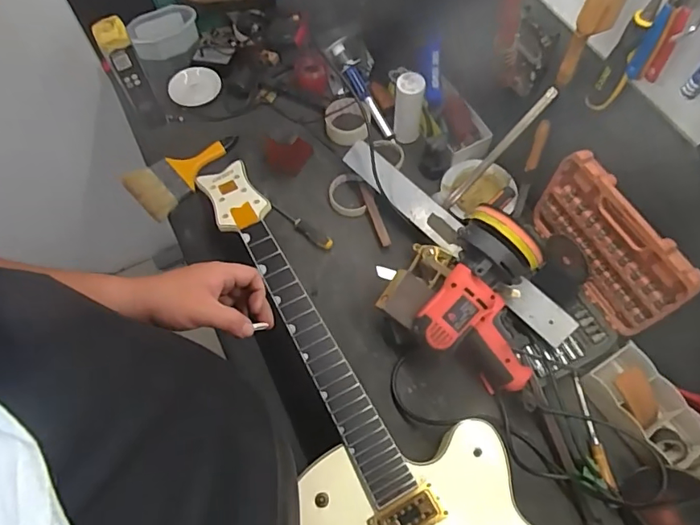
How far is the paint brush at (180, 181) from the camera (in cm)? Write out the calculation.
Edges: (236, 136), (153, 218)
Real span across the view ≈ 22.0 cm
Span in the image = √((236 − 153)² + (218 − 136)²) = 117 px
Focal length ≈ 500 px
Depth = focal length × real span / span in the image = 500 × 22.0 / 117 = 94.0 cm
